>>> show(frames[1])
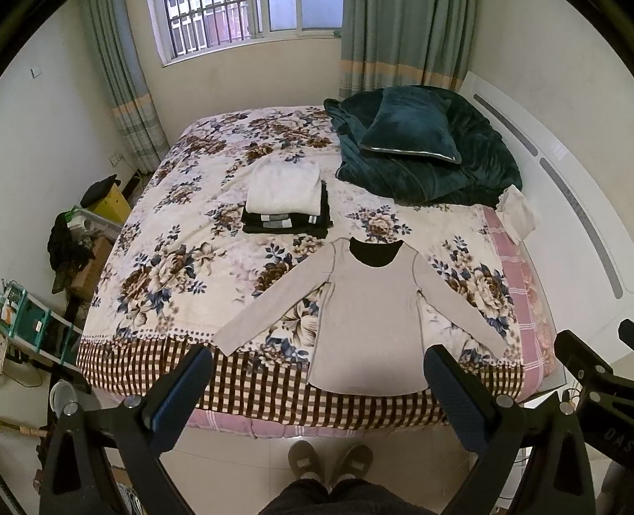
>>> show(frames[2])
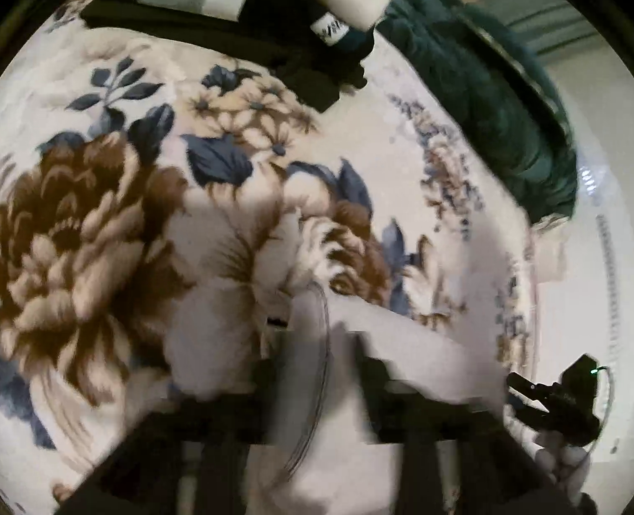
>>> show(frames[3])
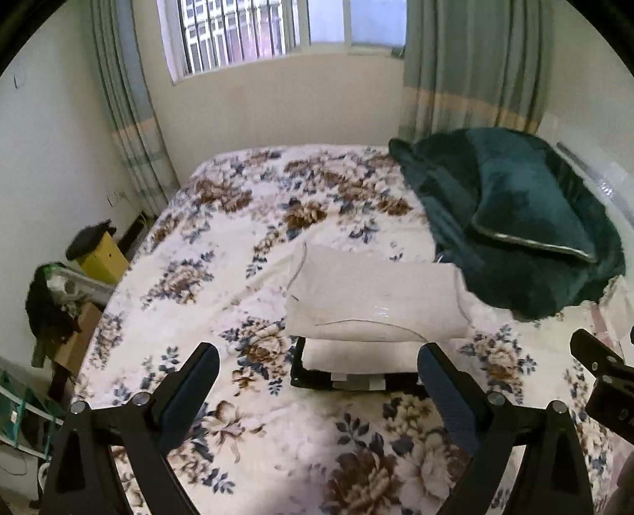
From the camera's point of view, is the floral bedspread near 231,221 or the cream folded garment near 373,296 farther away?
the floral bedspread
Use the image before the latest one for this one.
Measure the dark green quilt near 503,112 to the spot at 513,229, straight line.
0.274 m
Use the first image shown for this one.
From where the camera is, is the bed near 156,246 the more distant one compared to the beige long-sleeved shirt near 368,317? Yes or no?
yes
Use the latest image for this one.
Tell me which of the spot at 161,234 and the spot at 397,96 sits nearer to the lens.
the spot at 161,234
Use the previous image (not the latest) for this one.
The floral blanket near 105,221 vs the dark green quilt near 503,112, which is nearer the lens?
the floral blanket
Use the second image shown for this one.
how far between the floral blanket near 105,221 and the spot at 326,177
0.165 m
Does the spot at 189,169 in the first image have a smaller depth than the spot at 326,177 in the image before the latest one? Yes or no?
no
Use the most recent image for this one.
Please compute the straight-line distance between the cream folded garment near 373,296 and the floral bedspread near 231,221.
0.569 m
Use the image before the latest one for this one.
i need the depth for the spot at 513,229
0.464 m
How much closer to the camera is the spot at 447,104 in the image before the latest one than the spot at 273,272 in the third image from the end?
0.414 m
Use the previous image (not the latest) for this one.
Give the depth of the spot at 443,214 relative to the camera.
0.298 m
